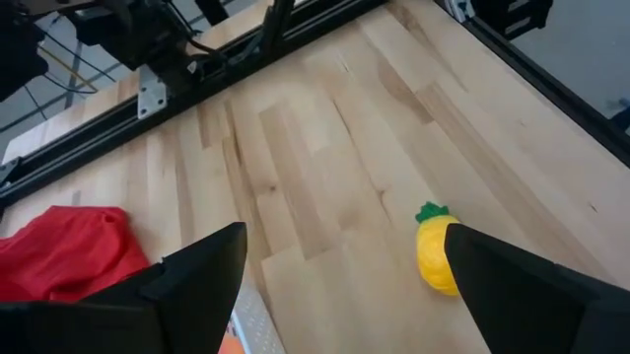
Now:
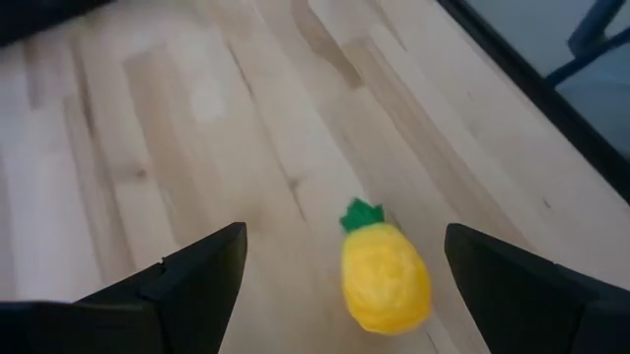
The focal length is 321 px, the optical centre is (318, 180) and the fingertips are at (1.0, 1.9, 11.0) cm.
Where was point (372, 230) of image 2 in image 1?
[437, 219]
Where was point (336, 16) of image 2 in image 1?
[411, 70]
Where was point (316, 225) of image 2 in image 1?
[398, 221]
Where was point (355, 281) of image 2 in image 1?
[425, 250]
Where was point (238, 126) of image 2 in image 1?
[339, 154]
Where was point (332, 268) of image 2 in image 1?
[408, 251]
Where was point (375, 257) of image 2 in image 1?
[439, 234]
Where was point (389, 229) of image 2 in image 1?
[451, 217]
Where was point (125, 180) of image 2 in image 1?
[263, 193]
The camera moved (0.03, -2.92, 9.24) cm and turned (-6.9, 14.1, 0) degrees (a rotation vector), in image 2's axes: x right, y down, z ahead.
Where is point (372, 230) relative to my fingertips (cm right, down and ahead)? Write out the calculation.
In image 1: (437, 219)
Lens distortion: small
With the camera's turn undone = (437, 219) rotated by (6.9, -14.1, 0) degrees = (353, 179)
Disparity in y = 179 - 230 = -51 px
Pixels from centre = 179 - 180 = -1 px
Depth = (focal length × move down - pixels from centre × move ahead) / disparity = (321 × (-2.92) - (-1) × 9.24) / (-51) = (-937.32 - (-9.24)) / (-51) = -928.08 / (-51) = 18.2 cm
Right of the camera = (x - centre x) × depth / focal length = (372 - 318) × 18.2 / 321 = 3.1 cm
Down from the camera = (y - centre y) × depth / focal length = (230 - 180) × 18.2 / 321 = 2.8 cm
Offset = (right, down, depth) - fingertips = (3.1, 2.8, 18.2) - (1.0, 1.9, 11.0) = (2.1, 0.9, 7.2) cm
Between the fingers? no
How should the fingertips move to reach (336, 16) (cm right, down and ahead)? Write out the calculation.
In image 1: (411, 70)
Lens distortion: small, but there's too little parallax to triangulate reliably
Estimated depth ≈ 29.9 cm
Right of the camera ≈ 1.7 cm
Down from the camera ≈ -15.5 cm
Offset = (right, down, depth) - fingertips = (1.7, -15.5, 29.9) - (1.0, 1.9, 11.0) = (0.7, -17.4, 18.9) cm
Between the fingers? no
